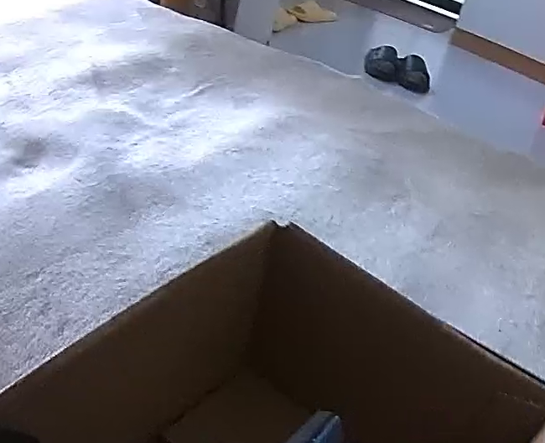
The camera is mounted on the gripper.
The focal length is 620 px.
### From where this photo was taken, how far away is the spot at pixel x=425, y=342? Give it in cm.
23.6 cm

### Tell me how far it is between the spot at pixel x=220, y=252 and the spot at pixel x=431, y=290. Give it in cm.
22.2 cm

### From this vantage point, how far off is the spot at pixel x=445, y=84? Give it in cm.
208.8 cm

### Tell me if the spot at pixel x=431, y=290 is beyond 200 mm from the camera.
yes

